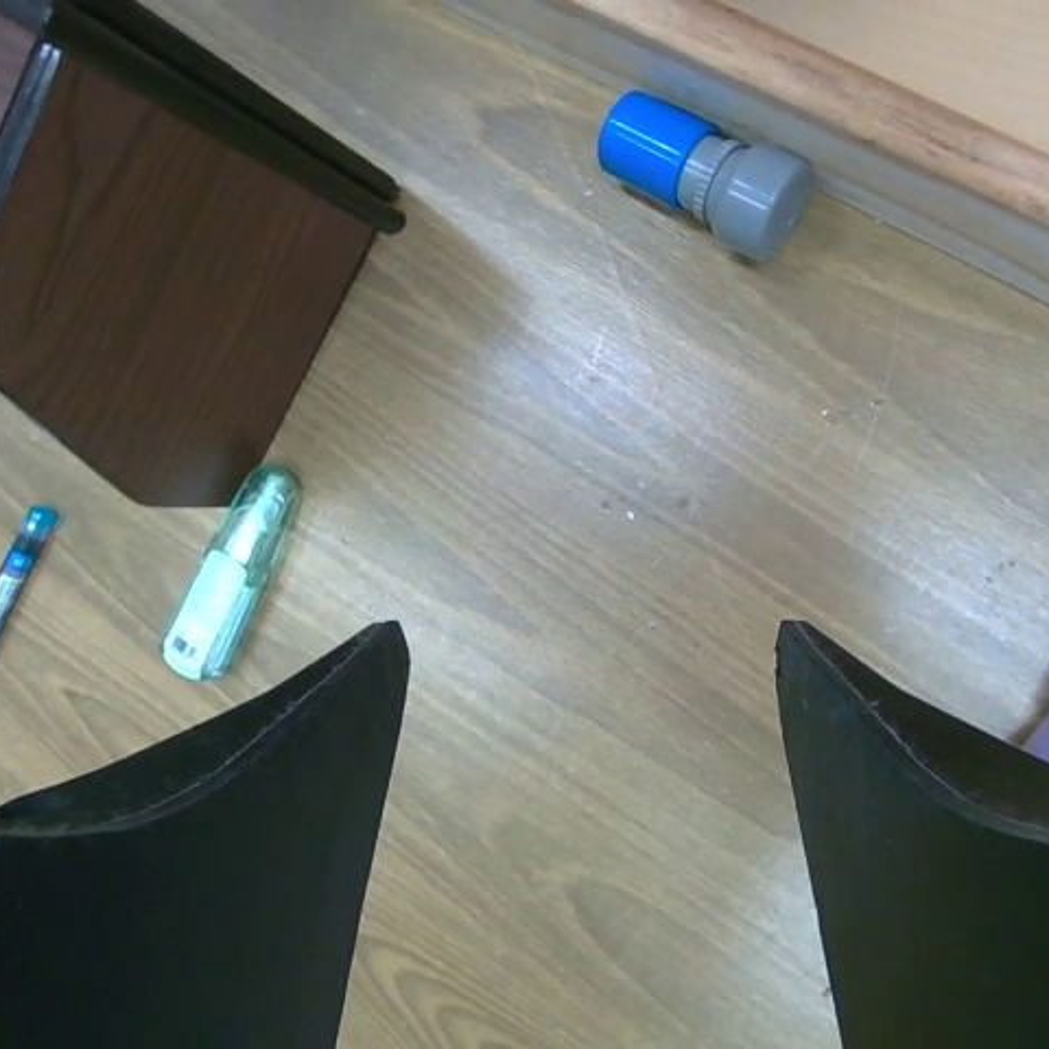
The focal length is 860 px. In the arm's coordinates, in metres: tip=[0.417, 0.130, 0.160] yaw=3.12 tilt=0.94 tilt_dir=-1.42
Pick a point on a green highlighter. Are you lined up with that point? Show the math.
Green highlighter: at (215, 613)
Spot straight below the gripper: (700, 606)
Offset right in the picture ≈ -0.179 m
Offset up in the picture ≈ -0.002 m
Picture right, in the arm's axes = (cos(yaw), sin(yaw)) = (cos(3.12), sin(3.12)) = (-1.000, 0.022)
Picture up, in the arm's axes = (-sin(yaw), cos(yaw)) = (-0.022, -1.000)
Move = offset right × picture right + offset up × picture up = -0.179 × (-1.000, 0.022) + (-0.002) × (-0.022, -1.000) = (0.179, -0.002) m
New position = tip + move = (0.417, 0.130) + (0.179, -0.002) = (0.596, 0.128) m
Length of the move = √(0.179² + (-0.002)²) = 0.179 m
Lined up (within 0.02 m)? 0.179 ≥ 0.02, so no
